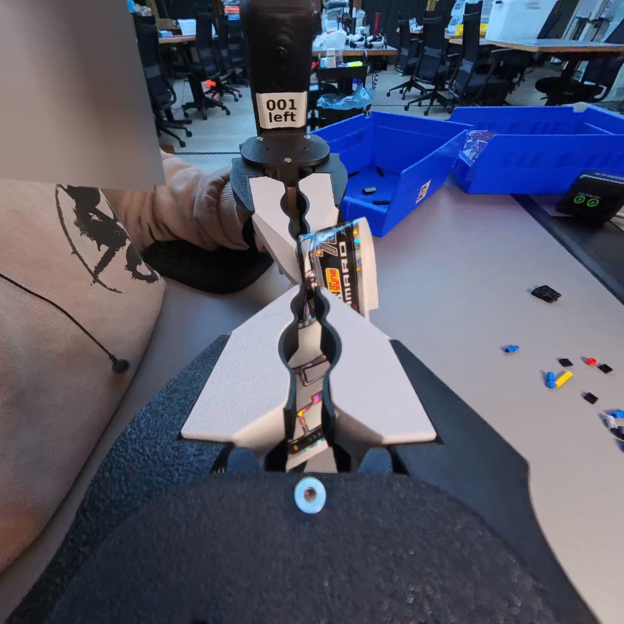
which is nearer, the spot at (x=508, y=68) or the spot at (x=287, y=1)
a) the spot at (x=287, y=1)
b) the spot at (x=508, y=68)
a
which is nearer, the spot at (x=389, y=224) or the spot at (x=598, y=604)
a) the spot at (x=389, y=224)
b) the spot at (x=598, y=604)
b
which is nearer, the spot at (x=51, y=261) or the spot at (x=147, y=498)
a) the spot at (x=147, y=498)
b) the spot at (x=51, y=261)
a
